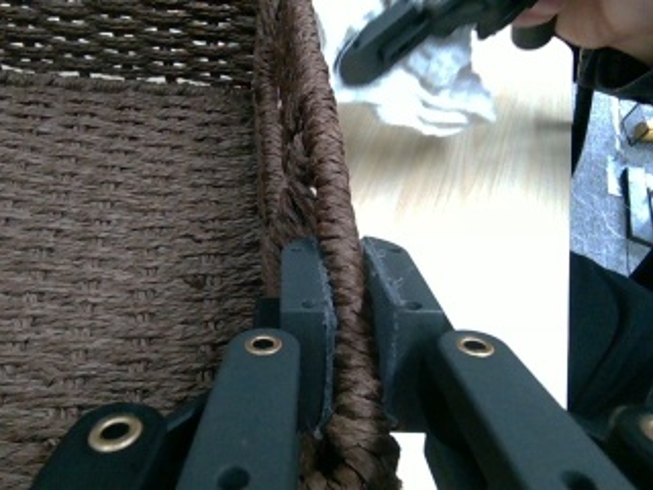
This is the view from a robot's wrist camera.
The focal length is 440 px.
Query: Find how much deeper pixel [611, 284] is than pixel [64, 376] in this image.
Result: 19.0 centimeters
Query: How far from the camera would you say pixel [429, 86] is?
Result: 21.4 centimeters
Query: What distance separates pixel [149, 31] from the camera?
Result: 25.5 centimeters
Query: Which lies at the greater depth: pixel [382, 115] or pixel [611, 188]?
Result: pixel [611, 188]
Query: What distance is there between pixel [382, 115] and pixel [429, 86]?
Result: 2.6 centimeters
